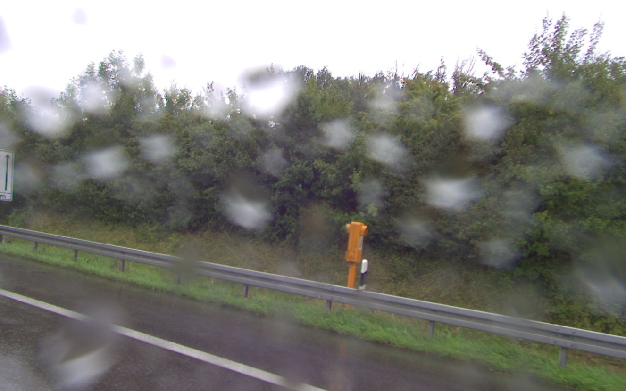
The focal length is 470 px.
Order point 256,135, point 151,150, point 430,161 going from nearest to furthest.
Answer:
point 430,161 < point 256,135 < point 151,150

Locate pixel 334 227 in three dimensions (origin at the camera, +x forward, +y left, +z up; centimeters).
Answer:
(1419, -62, -94)

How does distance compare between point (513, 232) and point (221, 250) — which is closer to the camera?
point (513, 232)

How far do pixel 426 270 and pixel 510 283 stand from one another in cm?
215

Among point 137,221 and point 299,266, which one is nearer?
point 299,266

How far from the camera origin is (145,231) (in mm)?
17093

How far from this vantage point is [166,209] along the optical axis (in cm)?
1773

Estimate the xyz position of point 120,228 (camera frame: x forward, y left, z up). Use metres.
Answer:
(17.67, 7.58, -1.23)

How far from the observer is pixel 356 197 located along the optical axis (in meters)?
15.2

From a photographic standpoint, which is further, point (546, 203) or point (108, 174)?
point (108, 174)

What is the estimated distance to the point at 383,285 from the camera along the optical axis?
40.9 ft

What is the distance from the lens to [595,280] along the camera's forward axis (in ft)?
36.2

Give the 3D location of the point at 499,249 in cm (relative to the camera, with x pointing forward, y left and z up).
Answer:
(1080, -414, -118)

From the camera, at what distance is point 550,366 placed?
7.29 m

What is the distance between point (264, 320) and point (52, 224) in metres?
14.7

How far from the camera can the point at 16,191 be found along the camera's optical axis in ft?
60.7

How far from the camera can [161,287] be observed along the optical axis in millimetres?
10504

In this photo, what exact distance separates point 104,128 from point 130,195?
13.1ft

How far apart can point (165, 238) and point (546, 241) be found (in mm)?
12057

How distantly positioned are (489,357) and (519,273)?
405 centimetres

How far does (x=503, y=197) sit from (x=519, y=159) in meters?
0.90

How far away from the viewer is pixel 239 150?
15.5 m

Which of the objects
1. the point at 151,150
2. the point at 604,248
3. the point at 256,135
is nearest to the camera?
the point at 604,248
